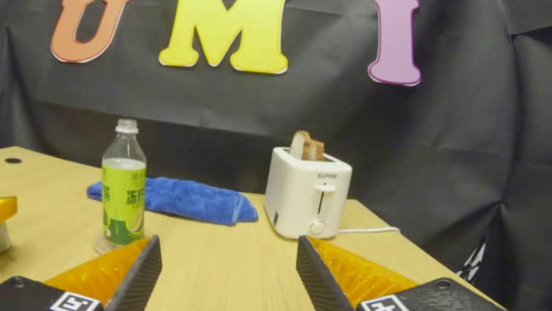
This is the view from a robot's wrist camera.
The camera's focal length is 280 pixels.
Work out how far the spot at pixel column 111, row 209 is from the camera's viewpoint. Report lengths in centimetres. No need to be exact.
About 33 centimetres.
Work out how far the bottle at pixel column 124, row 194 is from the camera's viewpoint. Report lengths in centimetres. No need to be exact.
About 33 centimetres.
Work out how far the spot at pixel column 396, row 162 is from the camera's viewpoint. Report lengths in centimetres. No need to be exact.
About 69 centimetres.
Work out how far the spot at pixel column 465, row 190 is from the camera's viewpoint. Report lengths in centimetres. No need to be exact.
About 63 centimetres.
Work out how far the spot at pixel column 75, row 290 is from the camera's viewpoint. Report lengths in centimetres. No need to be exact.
About 7 centimetres.
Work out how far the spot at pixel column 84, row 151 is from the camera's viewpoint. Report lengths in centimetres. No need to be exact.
About 70 centimetres.
